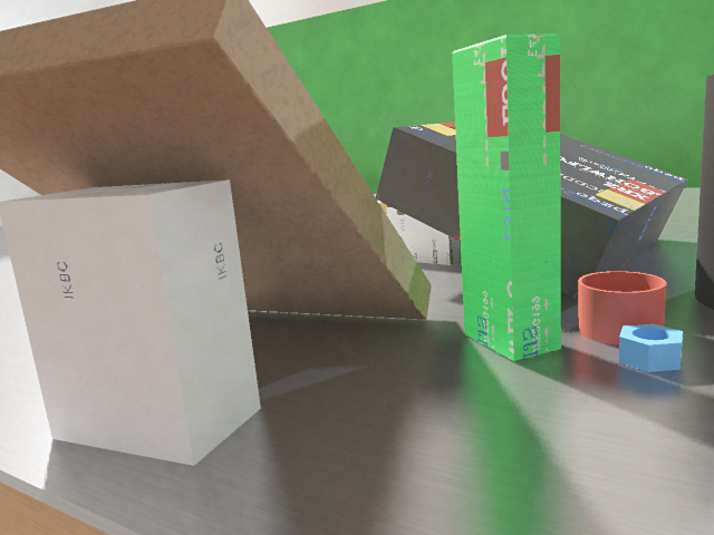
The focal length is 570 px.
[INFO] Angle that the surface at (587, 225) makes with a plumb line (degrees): 0
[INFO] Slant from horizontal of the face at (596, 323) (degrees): 88
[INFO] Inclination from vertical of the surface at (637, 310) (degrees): 1
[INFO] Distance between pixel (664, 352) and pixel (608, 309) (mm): 29
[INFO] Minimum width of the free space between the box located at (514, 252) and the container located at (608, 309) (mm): 17
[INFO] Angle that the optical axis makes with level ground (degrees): 13
